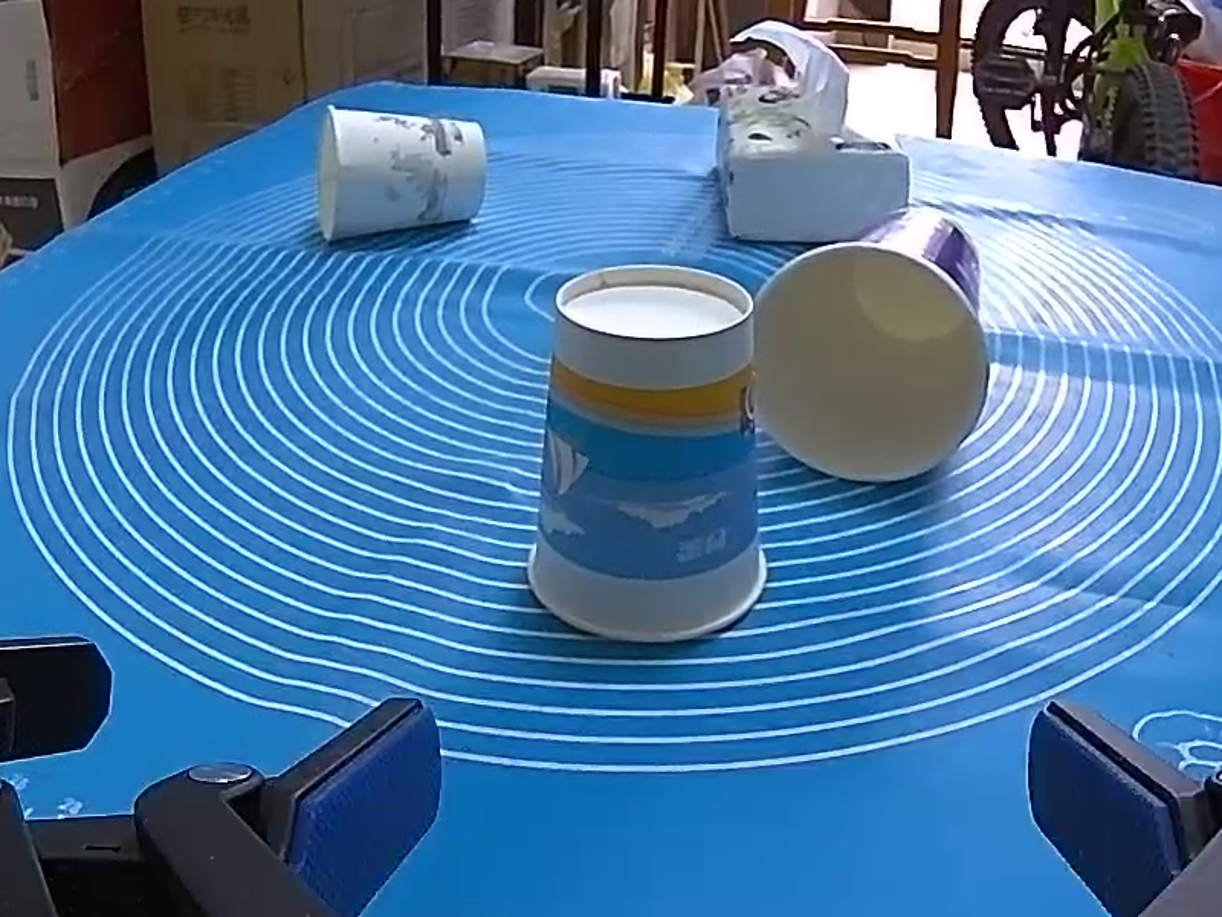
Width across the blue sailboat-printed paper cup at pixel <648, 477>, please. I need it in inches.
2.2
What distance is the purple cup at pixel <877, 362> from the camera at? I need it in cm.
36.0
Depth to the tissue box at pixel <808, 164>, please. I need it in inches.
21.3
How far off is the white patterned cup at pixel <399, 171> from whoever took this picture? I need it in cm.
51.8
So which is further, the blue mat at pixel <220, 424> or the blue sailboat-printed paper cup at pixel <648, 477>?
blue mat
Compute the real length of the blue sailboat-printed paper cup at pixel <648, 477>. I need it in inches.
3.9
